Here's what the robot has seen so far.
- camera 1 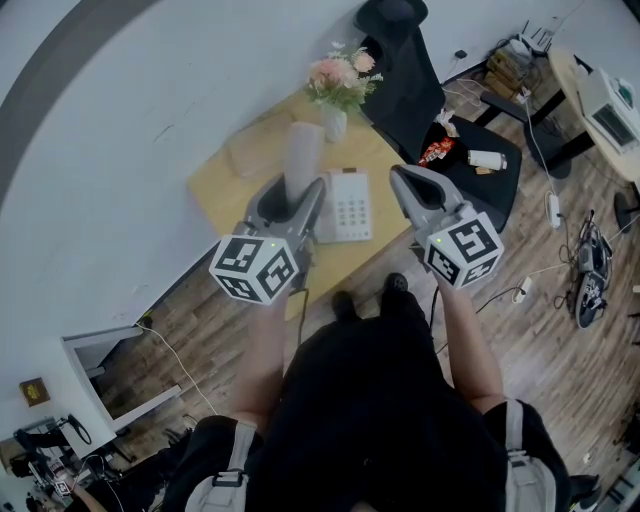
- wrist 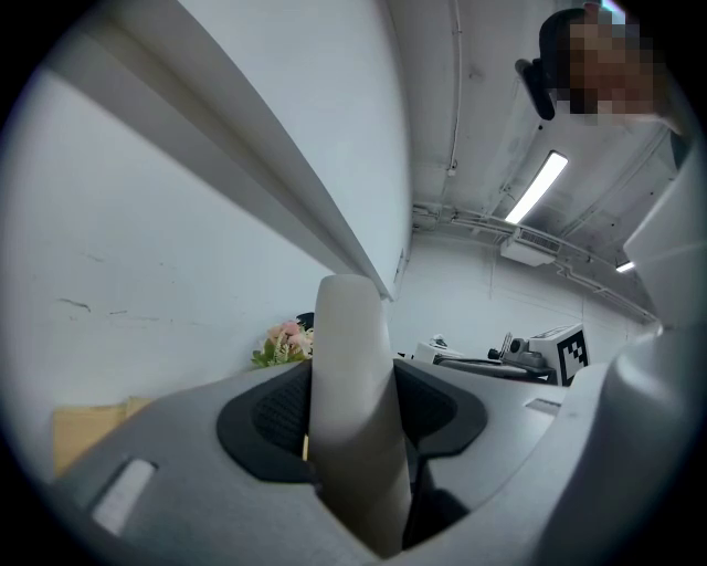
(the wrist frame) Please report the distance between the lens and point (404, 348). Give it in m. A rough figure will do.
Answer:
3.0m.
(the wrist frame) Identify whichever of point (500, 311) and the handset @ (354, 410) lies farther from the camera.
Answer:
Point (500, 311).
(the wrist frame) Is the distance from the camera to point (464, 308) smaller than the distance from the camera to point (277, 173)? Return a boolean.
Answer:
False
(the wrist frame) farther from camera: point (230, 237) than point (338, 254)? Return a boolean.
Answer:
False
